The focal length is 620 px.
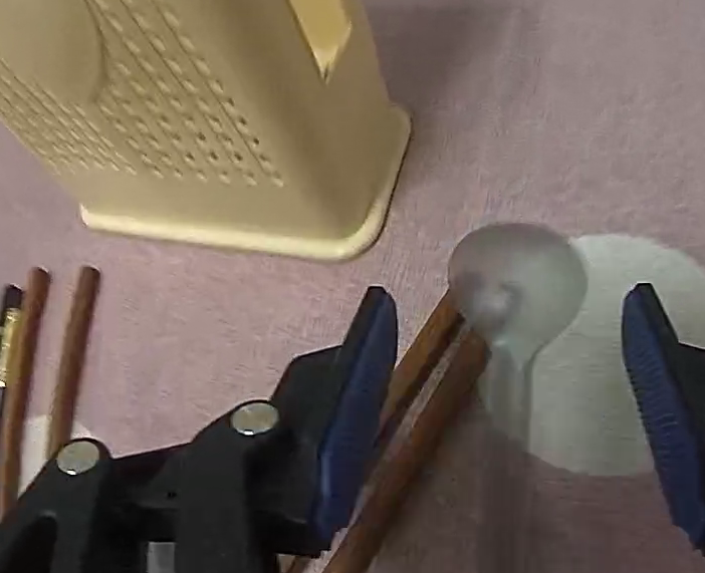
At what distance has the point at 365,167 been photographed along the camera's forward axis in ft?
0.60

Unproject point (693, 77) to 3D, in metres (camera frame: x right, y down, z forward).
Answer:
(0.116, -0.069, 0.179)

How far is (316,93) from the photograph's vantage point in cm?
14.8

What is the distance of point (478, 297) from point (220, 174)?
0.08 m

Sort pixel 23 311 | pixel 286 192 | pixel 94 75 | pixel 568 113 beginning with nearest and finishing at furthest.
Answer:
1. pixel 94 75
2. pixel 286 192
3. pixel 568 113
4. pixel 23 311

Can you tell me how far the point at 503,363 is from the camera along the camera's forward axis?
158mm

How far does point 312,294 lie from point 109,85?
0.276 ft

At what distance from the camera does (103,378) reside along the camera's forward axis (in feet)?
0.65

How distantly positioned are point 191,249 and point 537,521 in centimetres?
14.2

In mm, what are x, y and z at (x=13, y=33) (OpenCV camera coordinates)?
(-92, -57, 134)

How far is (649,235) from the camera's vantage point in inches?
6.27

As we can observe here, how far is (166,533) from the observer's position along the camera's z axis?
78 millimetres

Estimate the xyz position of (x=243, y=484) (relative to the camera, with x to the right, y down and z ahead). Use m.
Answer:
(-0.015, 0.025, 0.075)

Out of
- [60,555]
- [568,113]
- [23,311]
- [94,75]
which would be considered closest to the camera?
[60,555]

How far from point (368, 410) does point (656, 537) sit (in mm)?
81

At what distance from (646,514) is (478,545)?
1.56 inches

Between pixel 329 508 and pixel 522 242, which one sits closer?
pixel 329 508

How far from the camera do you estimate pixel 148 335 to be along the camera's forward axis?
20.1 cm

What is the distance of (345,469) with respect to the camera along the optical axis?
8.5cm

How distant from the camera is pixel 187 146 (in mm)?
159

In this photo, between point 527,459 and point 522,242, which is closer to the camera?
point 527,459

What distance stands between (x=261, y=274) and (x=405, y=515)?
88mm

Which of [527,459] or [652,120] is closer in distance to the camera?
[527,459]
